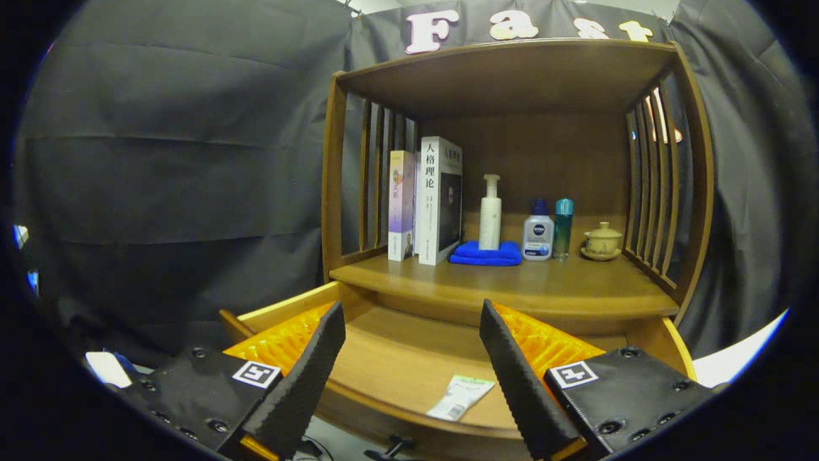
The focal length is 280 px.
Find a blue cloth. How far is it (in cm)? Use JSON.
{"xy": [504, 256], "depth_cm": 49.1}
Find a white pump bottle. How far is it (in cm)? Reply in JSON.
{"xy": [489, 203], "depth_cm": 55.7}
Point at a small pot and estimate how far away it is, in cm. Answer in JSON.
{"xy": [602, 239], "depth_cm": 45.6}
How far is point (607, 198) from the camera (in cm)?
53.6
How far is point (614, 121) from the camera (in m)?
0.522
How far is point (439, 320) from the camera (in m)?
0.457
